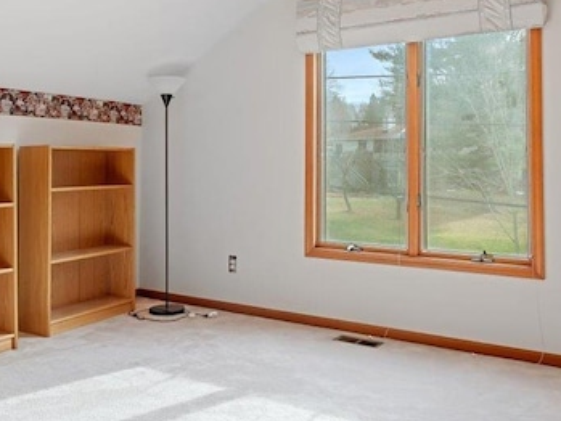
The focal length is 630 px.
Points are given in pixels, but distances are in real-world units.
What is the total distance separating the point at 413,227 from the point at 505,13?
138 centimetres

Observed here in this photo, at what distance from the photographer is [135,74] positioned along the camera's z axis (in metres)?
4.84

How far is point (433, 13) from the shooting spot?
3889 millimetres

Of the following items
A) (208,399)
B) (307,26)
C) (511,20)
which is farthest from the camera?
(307,26)

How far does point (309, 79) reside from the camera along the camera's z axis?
447 cm

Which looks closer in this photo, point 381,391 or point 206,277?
point 381,391

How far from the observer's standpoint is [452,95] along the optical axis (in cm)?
401

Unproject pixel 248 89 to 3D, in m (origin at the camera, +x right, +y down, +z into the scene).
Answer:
(-0.24, -0.91, 4.78)

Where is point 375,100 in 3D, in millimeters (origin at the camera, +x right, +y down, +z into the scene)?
(643, -745, 4328)

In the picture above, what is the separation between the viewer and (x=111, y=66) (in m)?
4.59

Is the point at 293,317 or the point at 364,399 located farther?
the point at 293,317

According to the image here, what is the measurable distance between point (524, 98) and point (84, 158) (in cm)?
313

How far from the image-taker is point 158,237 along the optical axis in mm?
5316

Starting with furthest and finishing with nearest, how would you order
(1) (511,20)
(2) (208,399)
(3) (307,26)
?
1. (3) (307,26)
2. (1) (511,20)
3. (2) (208,399)

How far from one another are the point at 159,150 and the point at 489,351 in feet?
9.88

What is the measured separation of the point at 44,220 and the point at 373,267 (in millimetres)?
2190

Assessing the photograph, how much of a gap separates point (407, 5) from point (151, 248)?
2824mm

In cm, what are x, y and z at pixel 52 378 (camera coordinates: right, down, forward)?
(-121, 89, 331)

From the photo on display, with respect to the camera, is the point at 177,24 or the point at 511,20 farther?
the point at 177,24

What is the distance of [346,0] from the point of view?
13.9ft

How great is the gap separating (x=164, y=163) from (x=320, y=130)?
143 centimetres

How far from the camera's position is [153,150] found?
5298 mm

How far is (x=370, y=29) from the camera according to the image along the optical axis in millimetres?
4135
